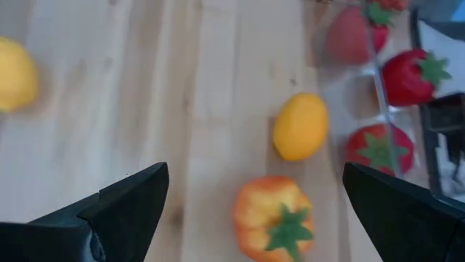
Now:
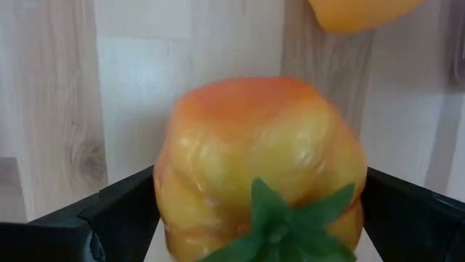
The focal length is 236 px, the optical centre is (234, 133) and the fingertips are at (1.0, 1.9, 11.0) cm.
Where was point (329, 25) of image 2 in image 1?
[286, 157]
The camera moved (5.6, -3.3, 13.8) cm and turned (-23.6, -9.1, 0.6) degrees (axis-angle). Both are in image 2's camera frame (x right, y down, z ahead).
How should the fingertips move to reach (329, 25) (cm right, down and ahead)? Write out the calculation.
Match in image 1: (286, 157)
Lens distortion: small
Corrected for the turn = (286, 157) rotated by (23.6, 9.1, -0.6) degrees = (331, 55)
Parallax in y = 55 - 25 = 30 px
Pixels from centre = 55 - 133 = -78 px
Depth = (focal length * move down - pixels from centre * move ahead) / parallax = (236 * (-3.3) - (-78) * 13.8) / 30 = (-778.8 - (-1076.4)) / 30 = 297.6 / 30 = 9.9 cm
Right of the camera = (x - centre x) * depth / focal length = (329 - 234) * 9.9 / 236 = 4.0 cm
Down from the camera = (y - centre y) * depth / focal length = (25 - 133) * 9.9 / 236 = -4.5 cm
From the fingertips = (right, down, depth) - fingertips = (4.0, -4.5, 9.9) - (1.0, 1.9, 11.0) = (3.0, -6.4, -1.1) cm
Is that point where the fingertips would close? no
